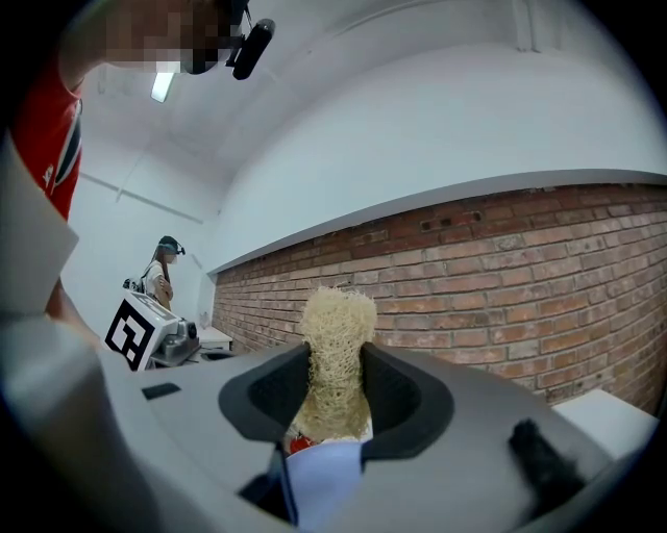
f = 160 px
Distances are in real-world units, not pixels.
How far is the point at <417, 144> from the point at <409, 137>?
2.5 inches
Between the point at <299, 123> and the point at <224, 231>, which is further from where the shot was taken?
The point at <224, 231>
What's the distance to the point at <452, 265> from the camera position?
18.5 inches
